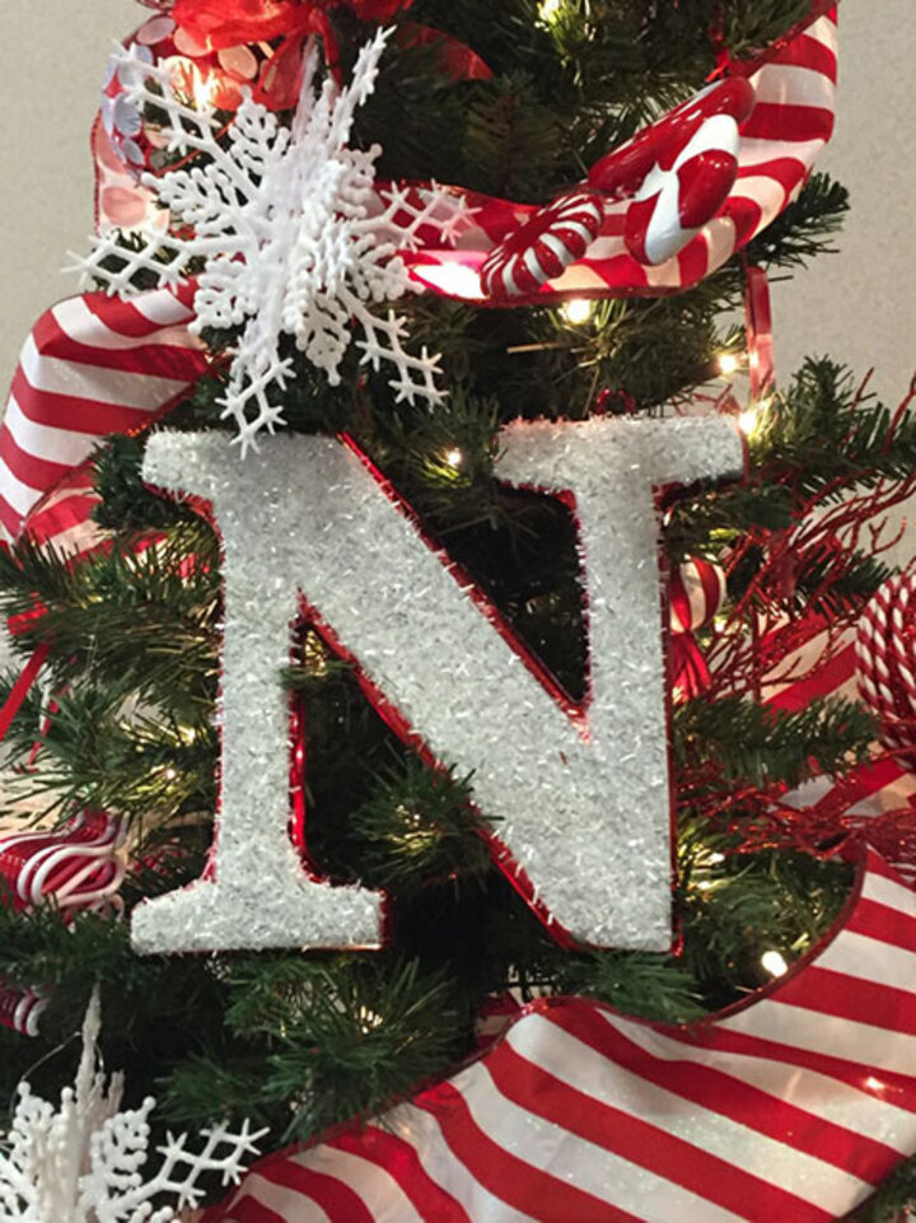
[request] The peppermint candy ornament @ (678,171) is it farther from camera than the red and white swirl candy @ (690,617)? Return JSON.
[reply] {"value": false}
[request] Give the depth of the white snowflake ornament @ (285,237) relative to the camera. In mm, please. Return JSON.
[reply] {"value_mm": 784}
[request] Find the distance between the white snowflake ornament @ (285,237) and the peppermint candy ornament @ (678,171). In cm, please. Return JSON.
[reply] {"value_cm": 16.6}
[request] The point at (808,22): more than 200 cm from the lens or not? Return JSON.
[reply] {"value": false}
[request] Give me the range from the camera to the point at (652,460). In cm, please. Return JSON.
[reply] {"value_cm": 81.2}
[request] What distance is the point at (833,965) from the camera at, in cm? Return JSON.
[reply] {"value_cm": 78.5}
